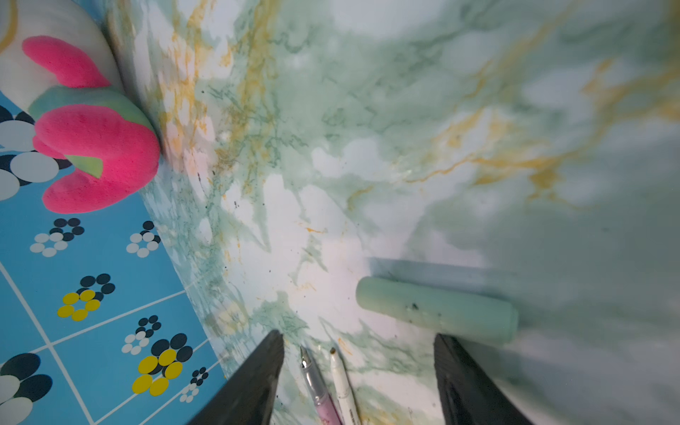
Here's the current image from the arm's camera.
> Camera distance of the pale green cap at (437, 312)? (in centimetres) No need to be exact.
8 centimetres
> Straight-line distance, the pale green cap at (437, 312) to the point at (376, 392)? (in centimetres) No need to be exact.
9 centimetres
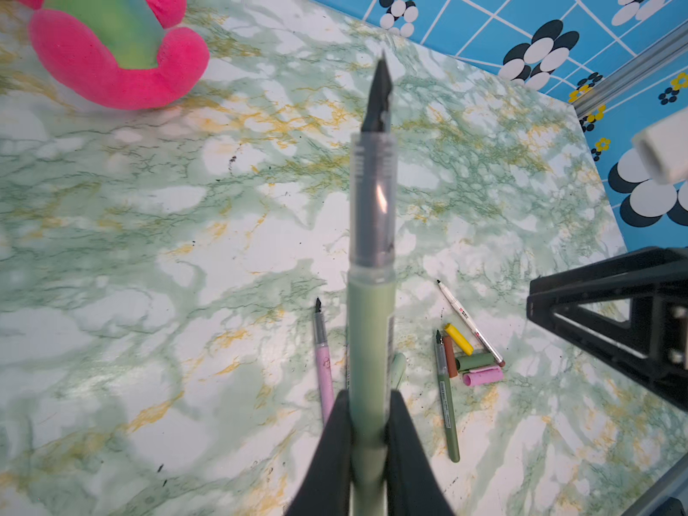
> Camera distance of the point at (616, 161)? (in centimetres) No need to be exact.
63 centimetres
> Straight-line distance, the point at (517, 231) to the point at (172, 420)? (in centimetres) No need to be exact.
49 centimetres
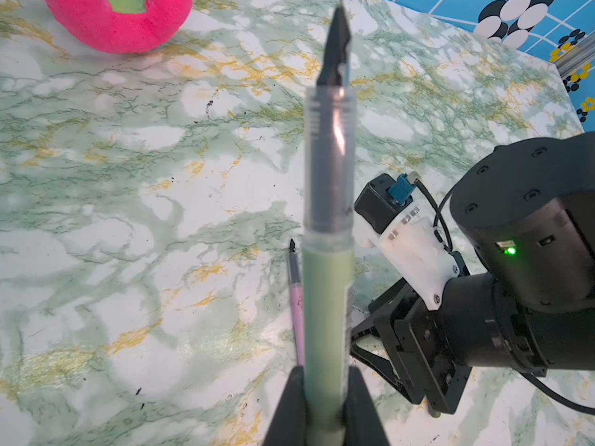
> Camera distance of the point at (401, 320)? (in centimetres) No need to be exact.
20 centimetres
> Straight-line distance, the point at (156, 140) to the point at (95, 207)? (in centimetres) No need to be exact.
8 centimetres
